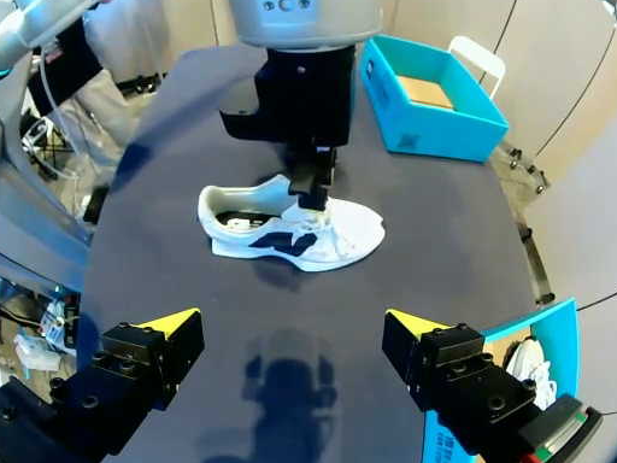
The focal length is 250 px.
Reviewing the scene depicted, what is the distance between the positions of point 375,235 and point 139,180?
49.9cm

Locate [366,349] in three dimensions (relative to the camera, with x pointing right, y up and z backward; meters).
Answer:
(0.093, -0.184, -0.361)

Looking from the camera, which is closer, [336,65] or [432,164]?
[336,65]

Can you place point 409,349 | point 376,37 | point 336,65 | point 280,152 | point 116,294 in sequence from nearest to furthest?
point 409,349 → point 336,65 → point 116,294 → point 280,152 → point 376,37

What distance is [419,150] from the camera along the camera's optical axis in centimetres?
51.9

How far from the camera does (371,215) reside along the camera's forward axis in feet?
1.301

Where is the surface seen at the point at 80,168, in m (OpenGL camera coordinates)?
(-1.831, 0.494, -1.374)

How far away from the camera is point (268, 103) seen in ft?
0.532

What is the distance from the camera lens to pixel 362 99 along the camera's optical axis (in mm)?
612

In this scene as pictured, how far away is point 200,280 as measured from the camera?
389 mm

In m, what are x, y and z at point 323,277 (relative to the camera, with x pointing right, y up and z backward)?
(0.025, -0.075, -0.407)

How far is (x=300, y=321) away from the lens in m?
0.375

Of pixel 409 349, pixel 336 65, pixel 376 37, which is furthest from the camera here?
pixel 376 37

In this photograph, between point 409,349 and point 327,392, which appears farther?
point 327,392

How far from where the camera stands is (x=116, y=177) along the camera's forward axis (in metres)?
0.464

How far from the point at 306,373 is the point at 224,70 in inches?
32.67

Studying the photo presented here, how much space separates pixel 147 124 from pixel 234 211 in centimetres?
42.2

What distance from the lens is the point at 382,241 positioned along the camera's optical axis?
439mm

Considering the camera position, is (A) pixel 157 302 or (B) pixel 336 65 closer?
(B) pixel 336 65

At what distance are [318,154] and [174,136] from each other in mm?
491

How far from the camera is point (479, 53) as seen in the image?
1.122m

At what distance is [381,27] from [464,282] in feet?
1.486

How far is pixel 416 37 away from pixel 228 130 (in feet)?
6.439
